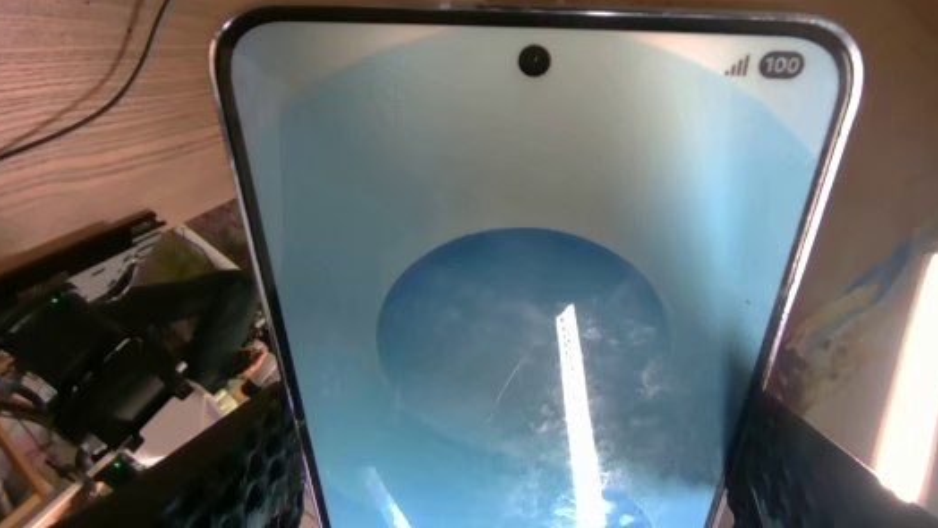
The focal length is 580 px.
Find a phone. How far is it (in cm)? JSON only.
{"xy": [537, 170], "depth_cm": 7.2}
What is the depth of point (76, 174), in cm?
42.9
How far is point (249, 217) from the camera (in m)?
0.076
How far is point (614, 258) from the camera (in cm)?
7.7
